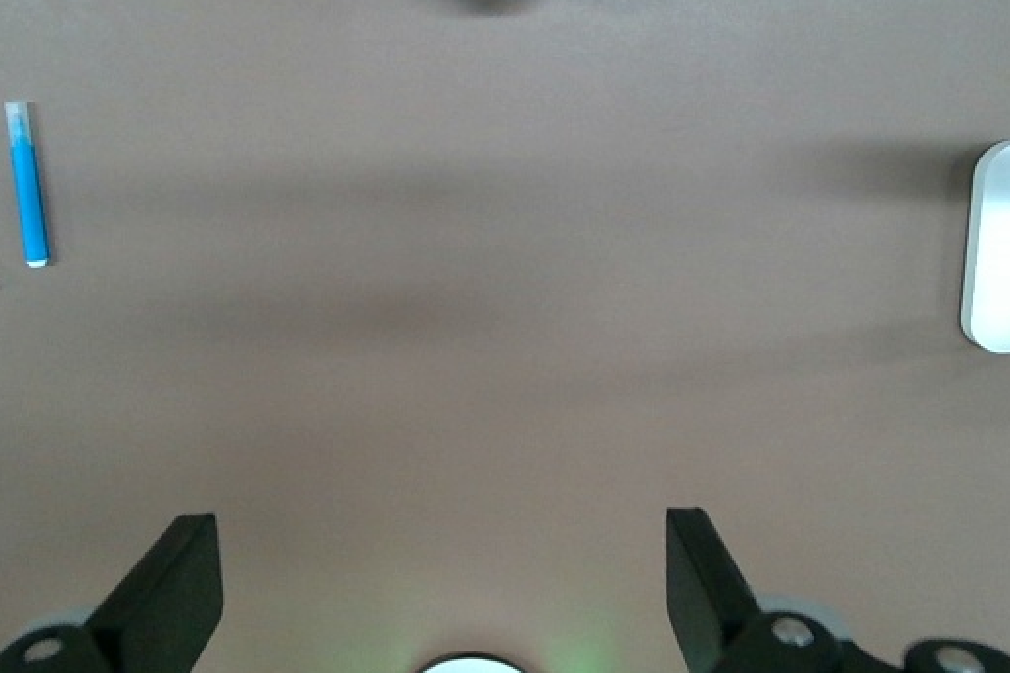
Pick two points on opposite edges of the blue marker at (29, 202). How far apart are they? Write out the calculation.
Actual size ≈ 12.9 cm
Endpoints: (16, 103), (38, 266)
Size in the image = √((38 − 16)² + (266 − 103)²) = 164 px
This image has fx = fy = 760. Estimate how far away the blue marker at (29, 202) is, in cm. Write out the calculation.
Depth = focal length × actual size ÷ size in the image = 760 × 12.9 ÷ 164 = 59.8 cm
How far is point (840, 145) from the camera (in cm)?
57.7
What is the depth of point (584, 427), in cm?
64.0
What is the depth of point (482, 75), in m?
0.573
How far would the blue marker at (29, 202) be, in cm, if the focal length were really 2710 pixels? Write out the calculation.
Depth = focal length × actual size ÷ size in the image = 2710 × 12.9 ÷ 164 = 213.2 cm
